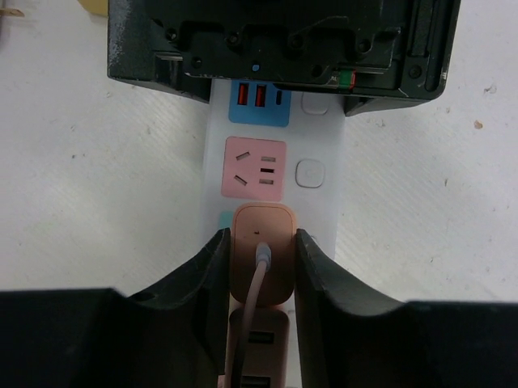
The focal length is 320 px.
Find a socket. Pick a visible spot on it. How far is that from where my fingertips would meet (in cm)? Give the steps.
Where the fingertips would meet: at (262, 237), depth ≈ 14.9 cm
Socket: at (254, 163), depth ≈ 17.6 cm
Ahead = object depth - fingertip depth = 17.6 - 14.9 = 2.7 cm
Right of the fingertips ≈ -0.5 cm
Down from the fingertips ≈ -3.7 cm
Total distance = √(ahead² + right² + down²) = √(2.7² + (-0.5)² + (-3.7)²) = 4.6 cm
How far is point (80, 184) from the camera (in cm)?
19.8
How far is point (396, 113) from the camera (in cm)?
21.6
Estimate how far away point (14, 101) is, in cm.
19.8
